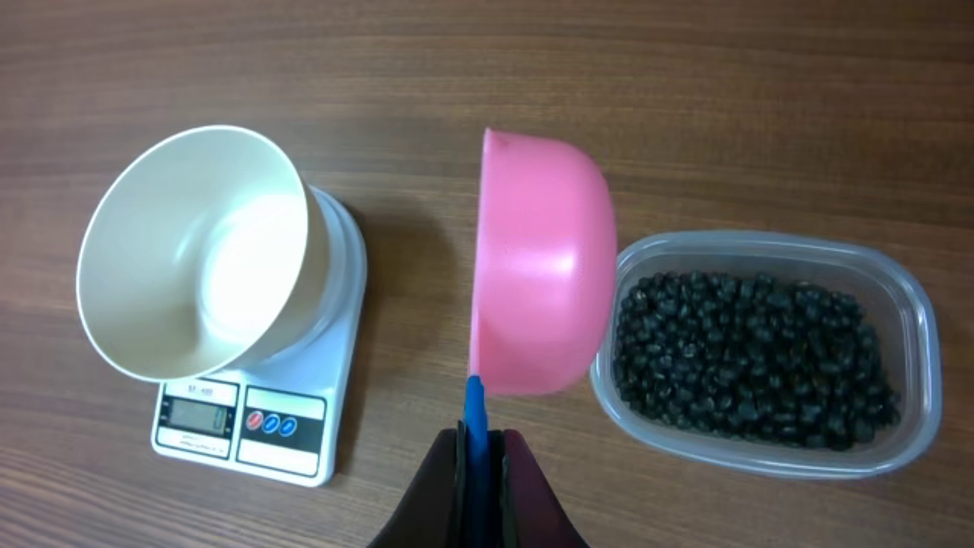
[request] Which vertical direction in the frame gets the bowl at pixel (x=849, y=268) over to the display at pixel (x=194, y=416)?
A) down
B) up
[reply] A)
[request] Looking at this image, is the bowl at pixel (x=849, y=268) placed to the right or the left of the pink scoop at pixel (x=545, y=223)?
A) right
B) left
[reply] A)
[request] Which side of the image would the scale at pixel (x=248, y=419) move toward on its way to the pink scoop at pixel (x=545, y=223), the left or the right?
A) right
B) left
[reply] A)
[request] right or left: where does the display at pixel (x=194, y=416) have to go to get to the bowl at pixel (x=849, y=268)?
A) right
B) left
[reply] A)
